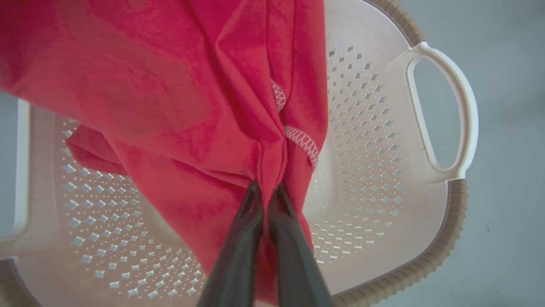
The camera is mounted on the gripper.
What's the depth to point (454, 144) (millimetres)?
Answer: 340mm
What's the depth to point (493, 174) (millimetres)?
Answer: 351mm
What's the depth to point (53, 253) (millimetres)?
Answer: 119mm
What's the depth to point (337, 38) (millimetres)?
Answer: 190mm
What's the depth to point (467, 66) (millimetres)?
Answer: 395mm
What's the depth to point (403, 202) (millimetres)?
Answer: 163mm
